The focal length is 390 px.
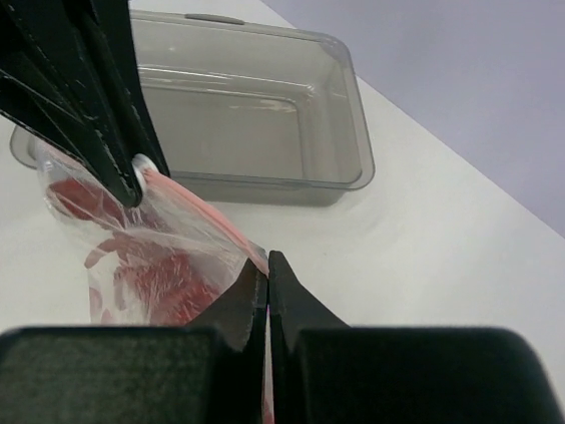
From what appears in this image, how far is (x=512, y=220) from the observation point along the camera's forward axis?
611 millimetres

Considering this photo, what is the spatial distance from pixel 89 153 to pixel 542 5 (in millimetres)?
554

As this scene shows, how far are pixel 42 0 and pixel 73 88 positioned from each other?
27mm

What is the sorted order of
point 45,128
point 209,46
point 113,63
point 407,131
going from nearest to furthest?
point 113,63 < point 45,128 < point 209,46 < point 407,131

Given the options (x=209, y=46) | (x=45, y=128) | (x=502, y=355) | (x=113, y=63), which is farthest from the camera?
(x=209, y=46)

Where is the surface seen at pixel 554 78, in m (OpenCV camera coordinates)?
(0.350, -0.172, 0.507)

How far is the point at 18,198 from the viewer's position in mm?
477

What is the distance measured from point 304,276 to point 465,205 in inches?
11.55

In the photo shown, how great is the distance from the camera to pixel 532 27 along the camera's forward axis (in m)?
0.49

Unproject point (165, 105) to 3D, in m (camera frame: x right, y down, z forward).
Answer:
(-0.182, -0.166, 0.605)

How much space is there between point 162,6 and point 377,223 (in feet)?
1.90

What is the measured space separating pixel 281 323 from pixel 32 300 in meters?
0.44

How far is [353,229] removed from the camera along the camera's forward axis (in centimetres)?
54.7

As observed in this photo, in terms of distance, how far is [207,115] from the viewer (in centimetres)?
61.0

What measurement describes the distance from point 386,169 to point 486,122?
0.17 m

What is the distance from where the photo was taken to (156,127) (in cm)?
57.8

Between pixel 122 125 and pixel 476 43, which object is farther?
pixel 476 43

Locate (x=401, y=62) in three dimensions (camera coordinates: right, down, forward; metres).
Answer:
(0.198, -0.249, 0.654)

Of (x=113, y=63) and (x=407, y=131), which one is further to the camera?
(x=407, y=131)

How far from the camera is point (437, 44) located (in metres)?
0.59

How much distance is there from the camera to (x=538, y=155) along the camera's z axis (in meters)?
0.57

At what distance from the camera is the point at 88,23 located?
0.436ft

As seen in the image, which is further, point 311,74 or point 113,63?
point 311,74
